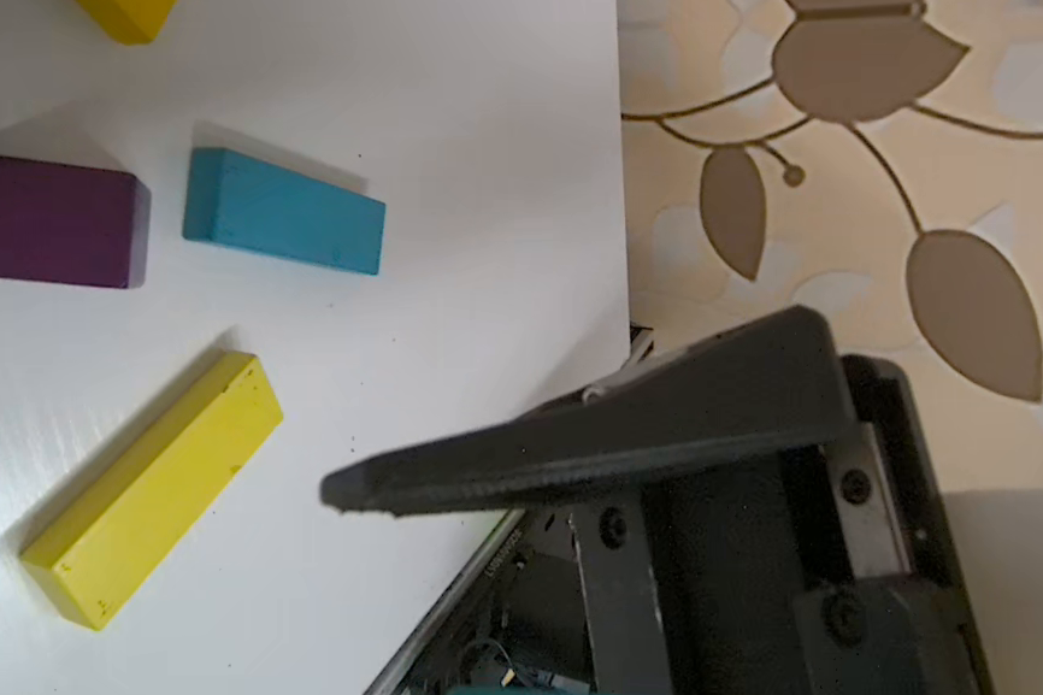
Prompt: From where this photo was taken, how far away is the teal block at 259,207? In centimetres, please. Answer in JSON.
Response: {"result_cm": 28}

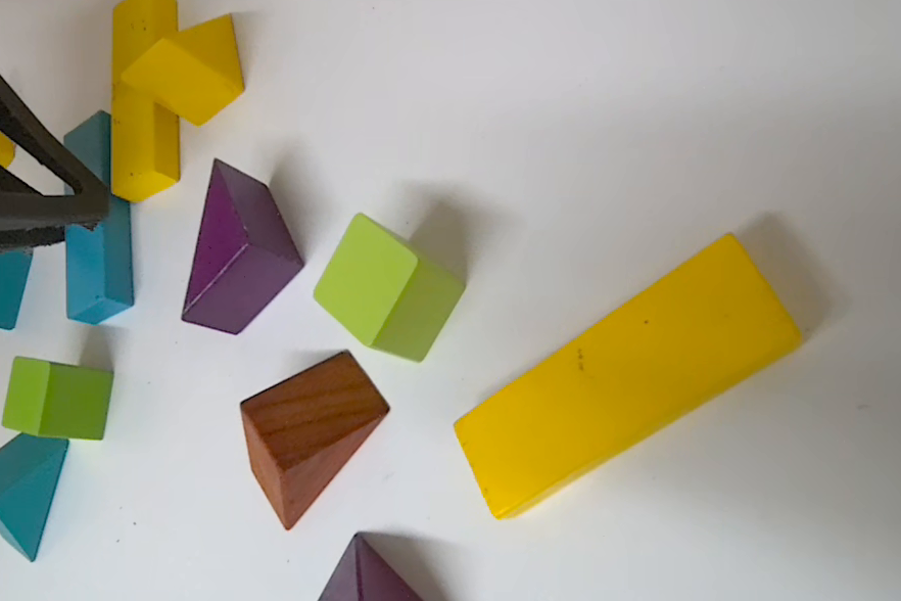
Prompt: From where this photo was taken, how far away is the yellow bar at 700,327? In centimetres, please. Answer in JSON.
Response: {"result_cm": 17}

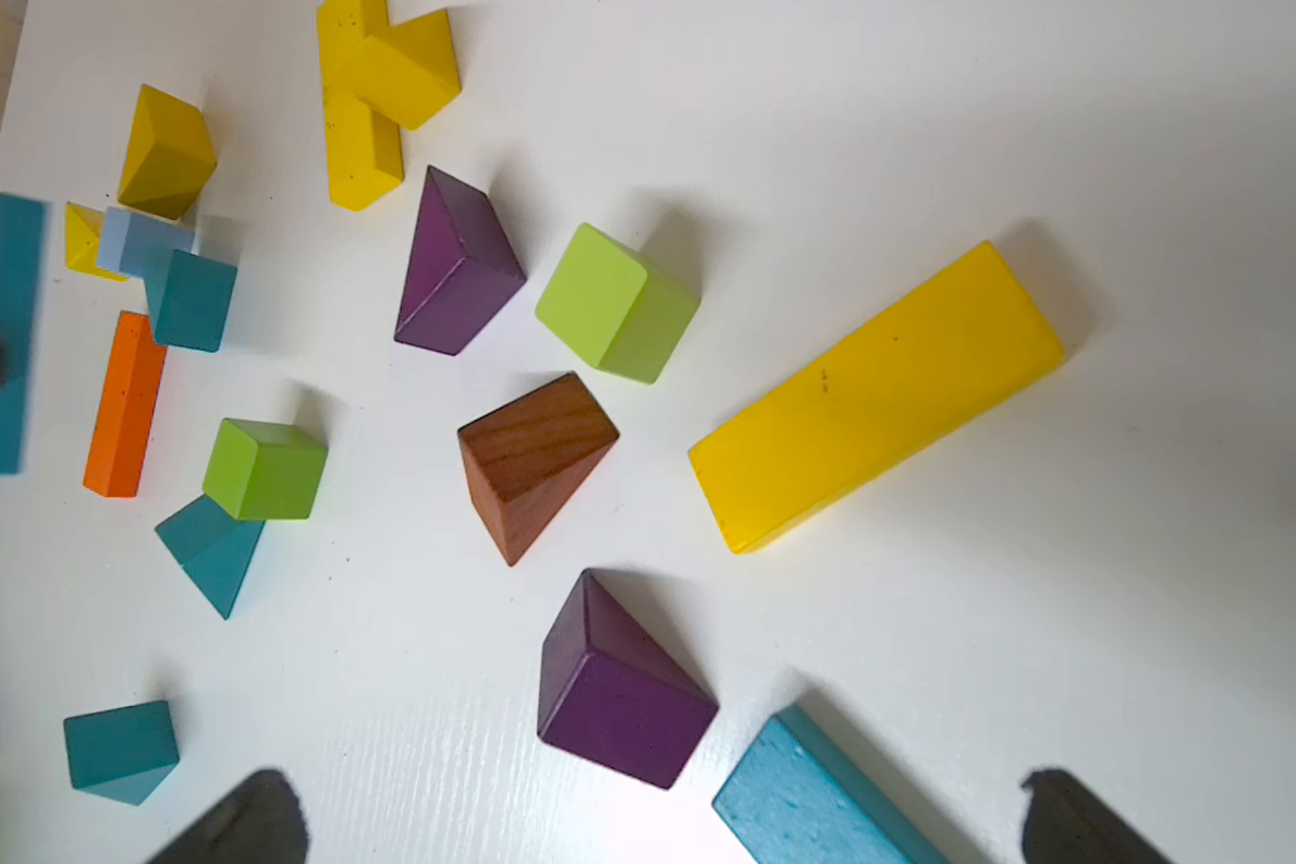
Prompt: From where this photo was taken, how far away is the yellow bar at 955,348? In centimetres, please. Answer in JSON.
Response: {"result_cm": 17}

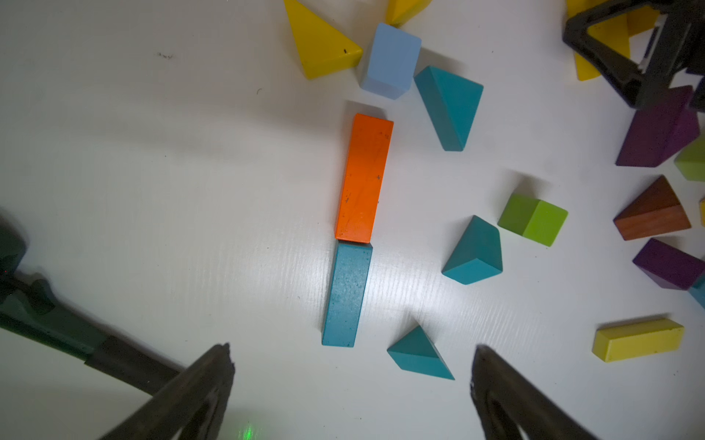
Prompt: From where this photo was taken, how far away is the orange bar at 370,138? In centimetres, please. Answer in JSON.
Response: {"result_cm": 18}

